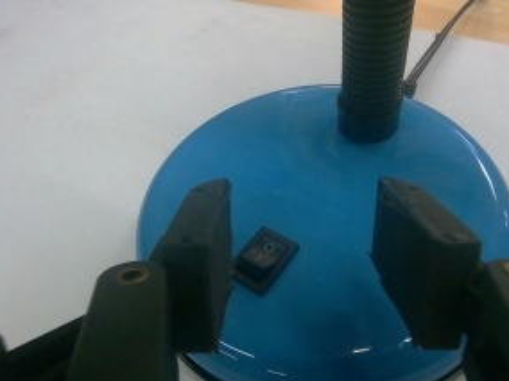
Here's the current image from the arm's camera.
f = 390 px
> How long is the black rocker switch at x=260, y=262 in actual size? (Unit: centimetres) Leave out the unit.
2.0
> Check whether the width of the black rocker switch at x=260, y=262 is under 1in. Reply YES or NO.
YES.
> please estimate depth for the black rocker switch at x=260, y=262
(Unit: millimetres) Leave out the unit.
125
